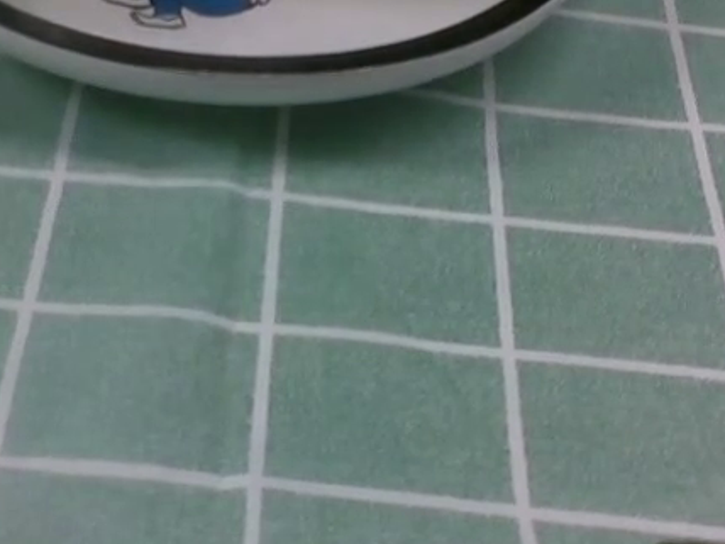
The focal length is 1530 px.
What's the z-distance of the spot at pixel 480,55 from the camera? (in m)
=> 0.342 m
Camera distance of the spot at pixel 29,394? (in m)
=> 0.282 m
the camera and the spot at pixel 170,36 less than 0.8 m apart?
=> Yes
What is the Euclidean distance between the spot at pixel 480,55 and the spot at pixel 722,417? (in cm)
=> 9.7 cm
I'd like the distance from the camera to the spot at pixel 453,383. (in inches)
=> 11.7 in
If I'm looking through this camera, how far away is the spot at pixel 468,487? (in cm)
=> 27.9 cm
